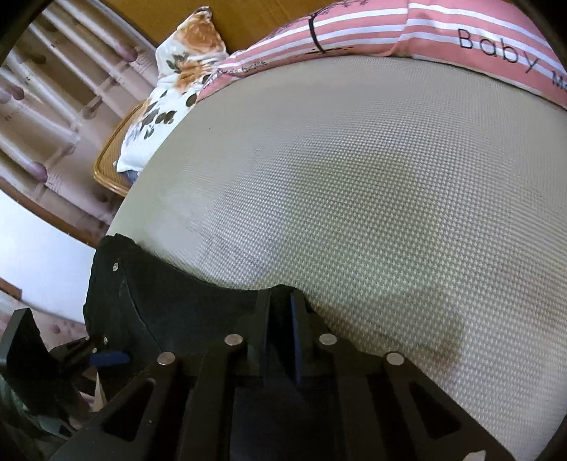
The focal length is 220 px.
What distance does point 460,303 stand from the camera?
0.077 meters

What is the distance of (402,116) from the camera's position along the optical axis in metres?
0.141

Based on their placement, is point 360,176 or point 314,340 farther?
point 360,176

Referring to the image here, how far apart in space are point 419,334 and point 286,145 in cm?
17.9

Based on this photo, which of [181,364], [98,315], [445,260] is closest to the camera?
[181,364]

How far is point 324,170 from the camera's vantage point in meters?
0.157

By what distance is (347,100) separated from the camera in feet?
0.595

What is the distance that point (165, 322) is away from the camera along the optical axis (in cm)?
14.1

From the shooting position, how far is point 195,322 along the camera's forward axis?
133 millimetres

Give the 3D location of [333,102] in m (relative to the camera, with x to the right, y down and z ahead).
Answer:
(0.050, -0.127, 0.190)

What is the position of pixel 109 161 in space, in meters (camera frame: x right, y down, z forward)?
(-0.704, -0.290, 0.662)

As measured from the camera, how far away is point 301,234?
0.143m

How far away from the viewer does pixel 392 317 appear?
0.307ft

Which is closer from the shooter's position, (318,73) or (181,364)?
(181,364)

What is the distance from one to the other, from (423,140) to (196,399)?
0.184m

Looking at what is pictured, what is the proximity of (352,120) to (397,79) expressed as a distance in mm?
80

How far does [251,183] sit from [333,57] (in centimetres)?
22.6

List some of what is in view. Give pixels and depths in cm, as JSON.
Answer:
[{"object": "jeans", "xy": [182, 304], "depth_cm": 14.3}, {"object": "floral pillow", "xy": [182, 79], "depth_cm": 53.9}]
